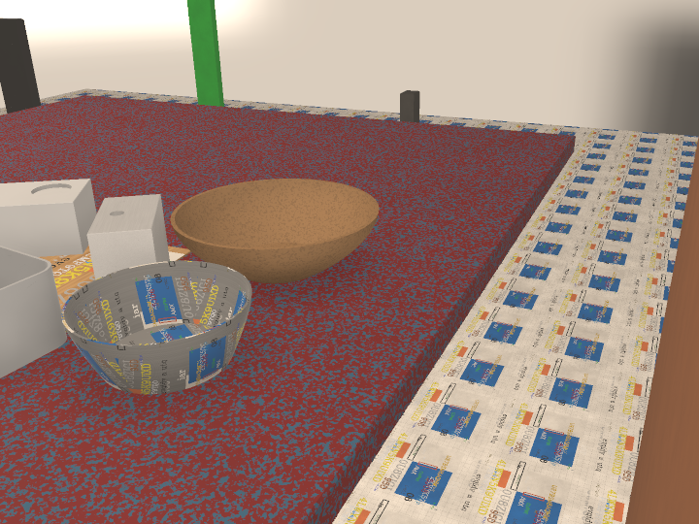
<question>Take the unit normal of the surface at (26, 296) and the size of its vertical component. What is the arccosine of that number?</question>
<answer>90°</answer>
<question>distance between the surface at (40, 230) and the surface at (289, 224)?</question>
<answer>24.3 cm</answer>
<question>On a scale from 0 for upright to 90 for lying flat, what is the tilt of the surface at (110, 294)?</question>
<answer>18°</answer>
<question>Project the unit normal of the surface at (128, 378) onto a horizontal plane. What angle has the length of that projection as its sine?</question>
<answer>67°</answer>
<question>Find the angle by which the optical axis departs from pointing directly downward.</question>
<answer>66°</answer>
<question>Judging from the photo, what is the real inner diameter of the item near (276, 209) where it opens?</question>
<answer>18.3 cm</answer>
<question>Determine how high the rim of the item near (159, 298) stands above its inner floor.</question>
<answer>4.7 cm</answer>
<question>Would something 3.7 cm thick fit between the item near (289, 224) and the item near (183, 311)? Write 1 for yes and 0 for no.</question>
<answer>0</answer>
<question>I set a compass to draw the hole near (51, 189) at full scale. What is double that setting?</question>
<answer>3.9 cm</answer>
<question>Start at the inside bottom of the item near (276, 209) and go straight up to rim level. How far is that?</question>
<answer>5.2 cm</answer>
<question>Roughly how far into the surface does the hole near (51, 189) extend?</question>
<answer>0.4 cm</answer>
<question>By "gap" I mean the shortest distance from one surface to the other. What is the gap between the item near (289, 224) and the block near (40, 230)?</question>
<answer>10.6 cm</answer>
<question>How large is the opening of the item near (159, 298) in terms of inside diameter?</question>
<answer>12.7 cm</answer>
